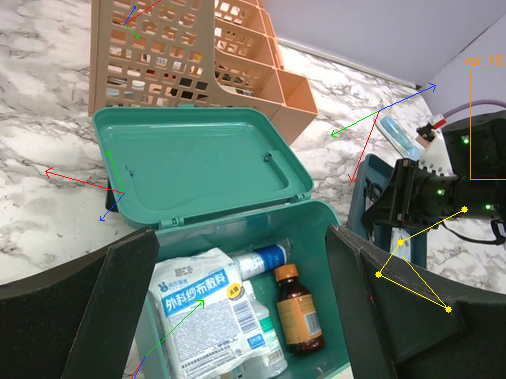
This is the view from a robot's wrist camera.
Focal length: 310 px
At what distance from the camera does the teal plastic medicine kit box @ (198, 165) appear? 34.6 cm
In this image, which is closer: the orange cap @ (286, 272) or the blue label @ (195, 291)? the blue label
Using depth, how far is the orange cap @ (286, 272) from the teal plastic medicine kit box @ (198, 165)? 16.9 cm
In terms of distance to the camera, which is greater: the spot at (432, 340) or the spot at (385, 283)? the spot at (385, 283)
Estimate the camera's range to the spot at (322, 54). 77.1 cm
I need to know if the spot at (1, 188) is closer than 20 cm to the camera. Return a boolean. false
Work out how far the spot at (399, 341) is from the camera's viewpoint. 7.6 cm
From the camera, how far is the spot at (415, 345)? 6.9 cm
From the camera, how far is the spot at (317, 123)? 62.2 cm
